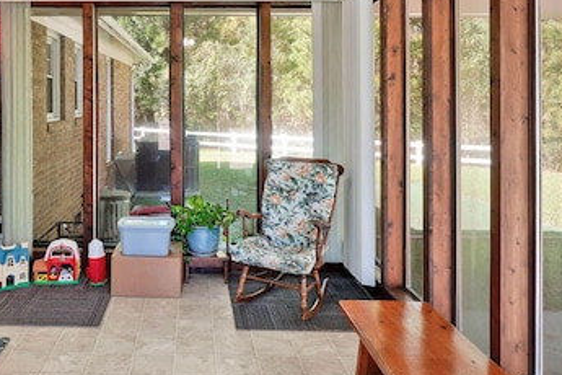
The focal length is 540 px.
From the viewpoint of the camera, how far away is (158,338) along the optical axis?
333cm

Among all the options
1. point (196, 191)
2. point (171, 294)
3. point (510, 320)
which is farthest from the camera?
point (196, 191)

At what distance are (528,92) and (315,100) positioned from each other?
2297 millimetres

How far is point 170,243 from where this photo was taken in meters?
4.16

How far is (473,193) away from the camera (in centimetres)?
314

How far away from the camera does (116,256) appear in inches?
158

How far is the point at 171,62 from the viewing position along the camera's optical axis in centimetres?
452

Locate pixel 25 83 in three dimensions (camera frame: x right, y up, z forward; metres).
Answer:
(-2.10, 0.84, 4.16)

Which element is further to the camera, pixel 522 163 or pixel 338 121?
pixel 338 121

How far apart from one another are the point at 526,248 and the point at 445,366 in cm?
70

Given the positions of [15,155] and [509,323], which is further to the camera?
[15,155]

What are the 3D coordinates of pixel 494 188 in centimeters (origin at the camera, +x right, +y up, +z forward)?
(95, 1, 267)

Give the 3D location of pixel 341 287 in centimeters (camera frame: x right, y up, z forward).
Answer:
(43, -75, 438)

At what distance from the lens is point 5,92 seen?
4.14 m

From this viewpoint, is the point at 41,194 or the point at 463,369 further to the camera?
the point at 41,194

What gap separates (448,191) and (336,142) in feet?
4.85

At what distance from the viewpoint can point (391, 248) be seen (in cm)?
413

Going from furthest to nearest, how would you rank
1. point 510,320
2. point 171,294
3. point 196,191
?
point 196,191 > point 171,294 > point 510,320

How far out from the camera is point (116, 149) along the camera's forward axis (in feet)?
15.3

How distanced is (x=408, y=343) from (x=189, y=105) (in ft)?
9.41

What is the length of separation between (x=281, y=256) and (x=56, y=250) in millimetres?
1812

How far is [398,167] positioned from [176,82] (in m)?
1.93

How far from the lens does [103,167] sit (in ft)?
15.1
